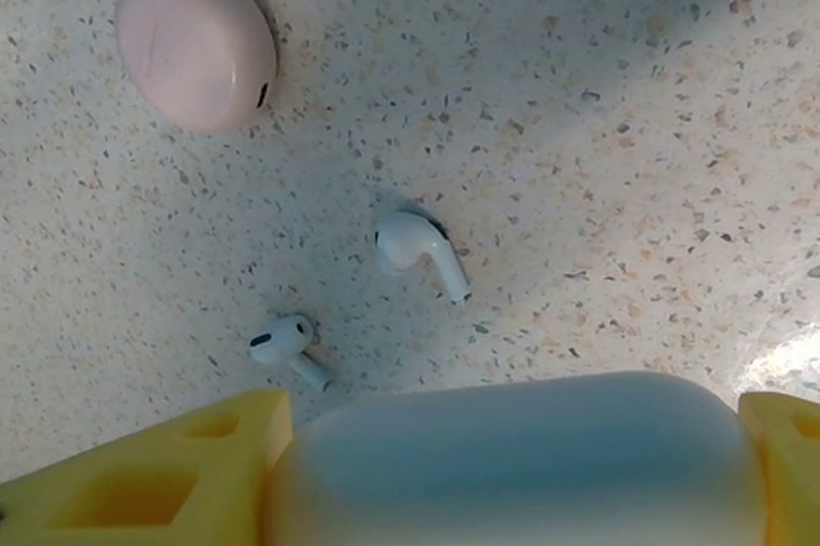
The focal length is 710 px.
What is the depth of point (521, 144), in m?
0.181
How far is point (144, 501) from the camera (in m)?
0.071
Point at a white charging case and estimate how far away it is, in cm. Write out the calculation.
Position in the image: (601, 483)
Opposite edges: (269, 485), (762, 485)
Span in the image = 762 − 269 = 493 px
Real span ≈ 5.4 cm
Depth = focal length × real span / span in the image = 710 × 5.4 / 493 = 7.8 cm
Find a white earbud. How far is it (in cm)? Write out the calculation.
Position in the image: (407, 234)
Opposite edges: (377, 232), (462, 269)
Span in the image = √((462 − 377)² + (269 − 232)²) = 93 px
Real span ≈ 2.6 cm
Depth = focal length × real span / span in the image = 710 × 2.6 / 93 = 19.8 cm
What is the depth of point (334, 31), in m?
0.191
